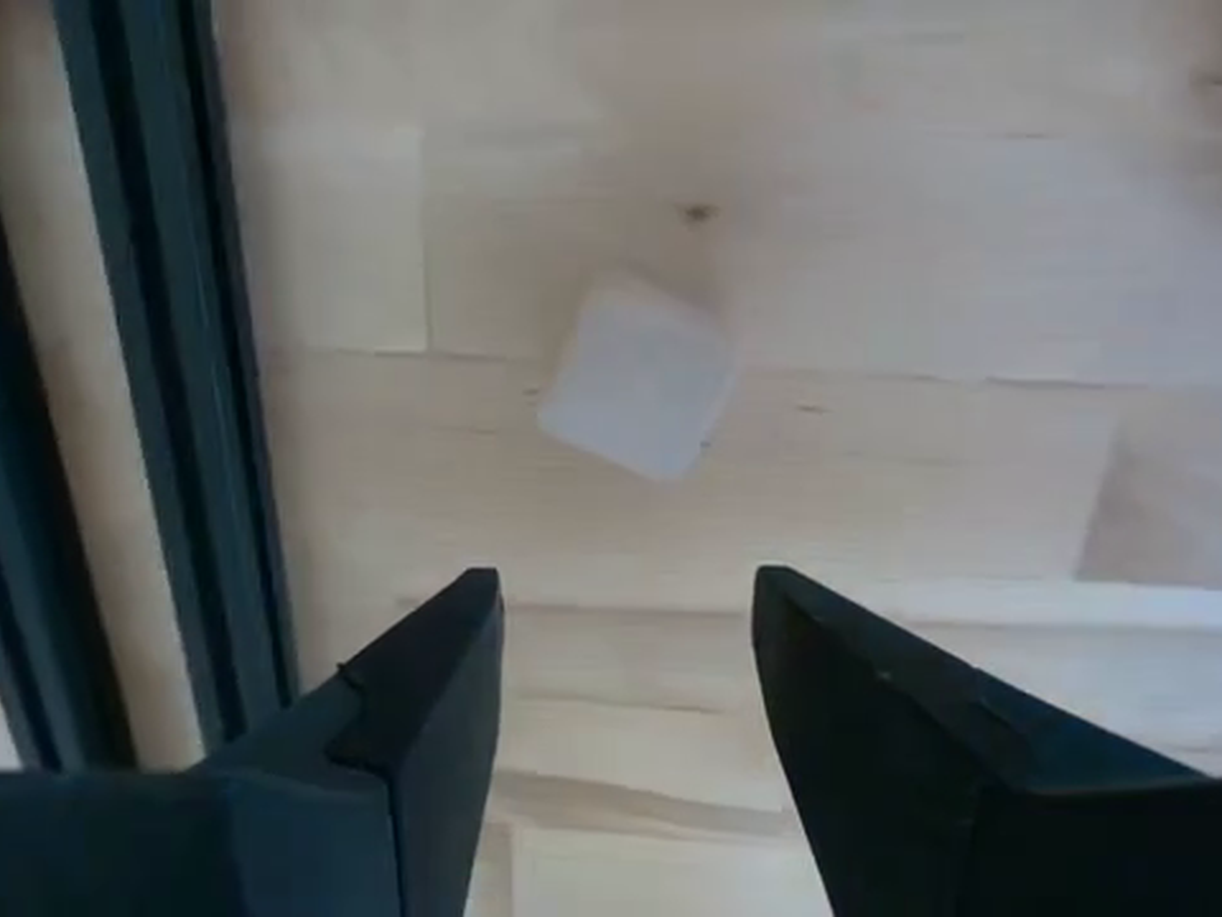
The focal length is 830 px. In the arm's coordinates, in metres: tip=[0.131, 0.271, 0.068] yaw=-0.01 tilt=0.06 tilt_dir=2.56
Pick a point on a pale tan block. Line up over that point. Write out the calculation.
Pale tan block: at (642, 378)
Where the gripper would land: (609, 435)
Gap right in the image ≈ 0.007 m
Gap up in the image ≈ 0.014 m
Image right, in the arm's axes = (cos(yaw), sin(yaw)) = (cos(-0.01), sin(-0.01)) = (1.000, -0.010)
Image up, in the arm's axes = (-sin(yaw), cos(yaw)) = (0.010, 1.000)
Move = gap right * image right + gap up * image up = 0.007 * (1.000, -0.010) + 0.014 * (0.010, 1.000) = (0.007, 0.014) m
Target = tip + move = (0.131, 0.271) + (0.007, 0.014) = (0.138, 0.285) m
Length of the move = sqrt(0.007^2 + 0.014^2) = 0.016 m
Lined up before moving (within 0.02 m)? 0.016 < 0.02, so yes
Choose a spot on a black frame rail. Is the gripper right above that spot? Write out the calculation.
Black frame rail: at (159, 383)
Where the gripper would land: (609, 435)
Gap right in the image ≈ -0.098 m
Gap up in the image ≈ 0.015 m
Image right, in the arm's axes = (cos(yaw), sin(yaw)) = (cos(-0.01), sin(-0.01)) = (1.000, -0.010)
Image up, in the arm's axes = (-sin(yaw), cos(yaw)) = (0.010, 1.000)
Move = gap right * image right + gap up * image up = -0.098 * (1.000, -0.010) + 0.015 * (0.010, 1.000) = (-0.098, 0.016) m
Target = tip + move = (0.131, 0.271) + (-0.098, 0.016) = (0.033, 0.287) m
Length of the move = sqrt((-0.098)^2 + 0.016^2) = 0.099 m
Lined up (within 0.02 m)? 0.099 >= 0.02, so no
